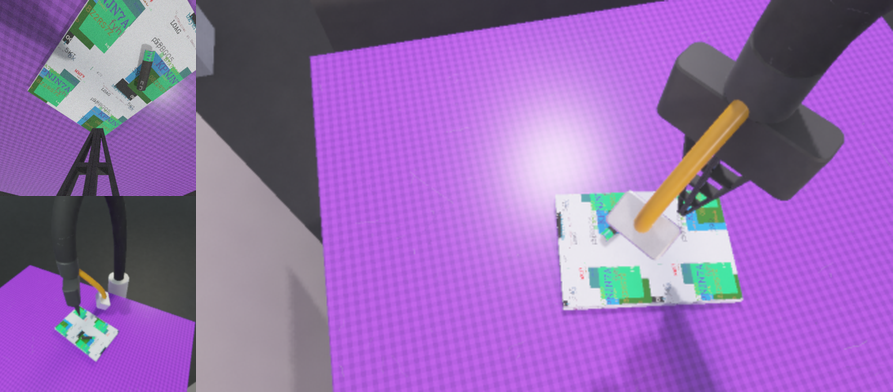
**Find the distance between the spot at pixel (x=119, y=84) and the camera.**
5.6 inches.

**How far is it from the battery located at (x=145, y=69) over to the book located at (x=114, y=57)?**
1.4 inches.

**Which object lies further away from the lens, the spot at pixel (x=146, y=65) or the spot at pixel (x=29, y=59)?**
The spot at pixel (x=29, y=59).

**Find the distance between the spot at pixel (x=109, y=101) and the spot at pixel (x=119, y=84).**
1.1 inches.

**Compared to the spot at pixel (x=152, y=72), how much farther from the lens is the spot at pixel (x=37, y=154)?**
4.8 inches.

